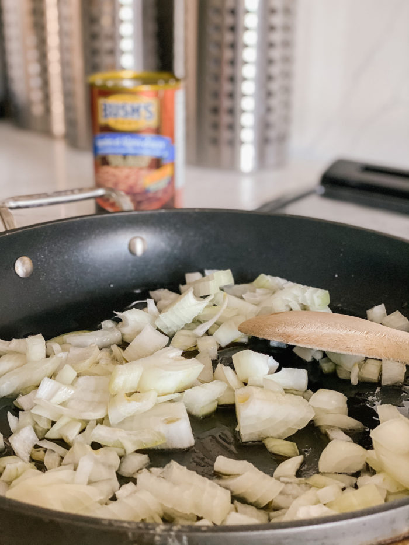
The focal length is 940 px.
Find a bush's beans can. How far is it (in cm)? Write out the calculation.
Position in the image: (139, 136)
Endpoints: (130, 71), (149, 209)
Apparent size = sqrt((149 - 130)^2 + (209 - 71)^2) = 139 px
Real size: about 10.9 cm
Depth = focal length * real size / apparent size = 940 * 10.9 / 139 = 73.7 cm
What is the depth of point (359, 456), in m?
0.512
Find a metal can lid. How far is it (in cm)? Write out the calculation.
Position in the image: (133, 79)
Endpoints: (87, 79), (180, 80)
Apparent size = sqrt((180 - 87)^2 + (80 - 79)^2) = 93 px
Real size: about 7.5 cm
Depth = focal length * real size / apparent size = 940 * 7.5 / 93 = 75.8 cm
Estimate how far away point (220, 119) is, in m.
0.881
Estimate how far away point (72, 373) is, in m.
0.558
